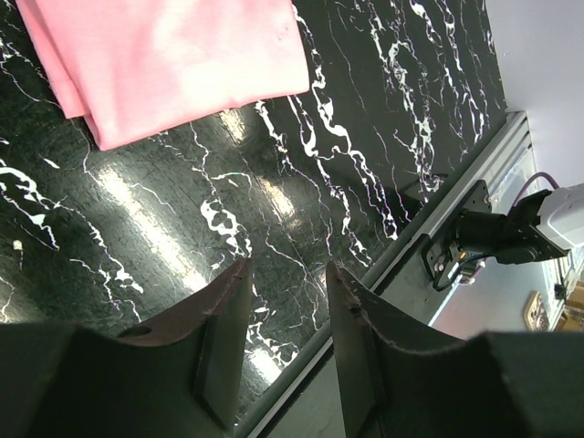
**How far forward until the jaws are level with the pink cloth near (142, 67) in inches?**
~6 inches.

**I need to line up with the pink cloth. How far sideways in inches?**
4 inches to the left.

